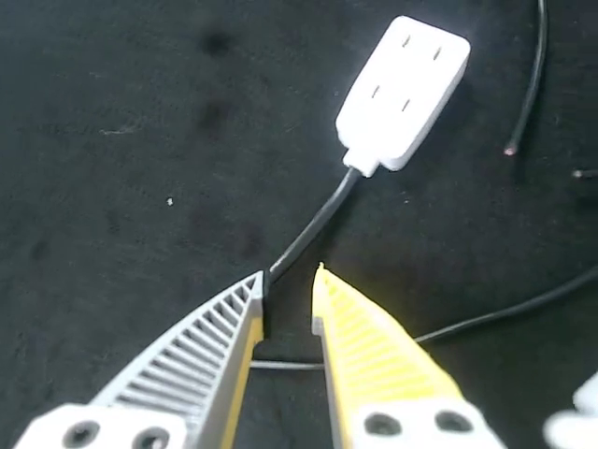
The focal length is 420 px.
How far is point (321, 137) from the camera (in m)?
0.176
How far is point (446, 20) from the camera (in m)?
0.176
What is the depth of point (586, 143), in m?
0.154
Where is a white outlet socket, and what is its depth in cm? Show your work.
Location: (403, 88)
Opposite edges: (353, 168), (439, 28)
Size in the image = √((439 − 353)² + (168 − 28)²) = 164 px
True size ≈ 5.7 cm
Distance = focal length × true size / size in the image = 420 × 5.7 / 164 = 14.6 cm
